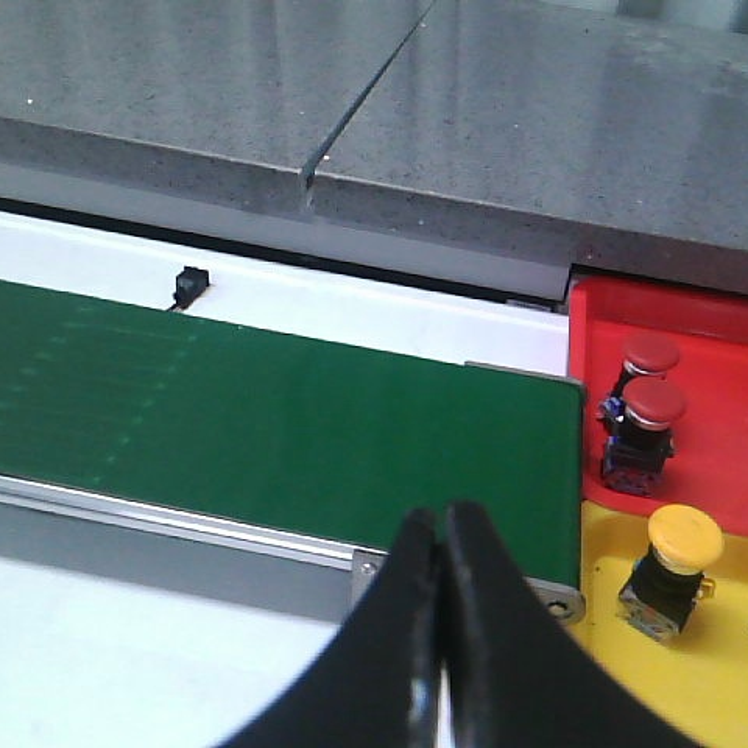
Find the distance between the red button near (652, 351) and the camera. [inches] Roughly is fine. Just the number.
20

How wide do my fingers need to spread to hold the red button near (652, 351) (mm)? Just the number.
35

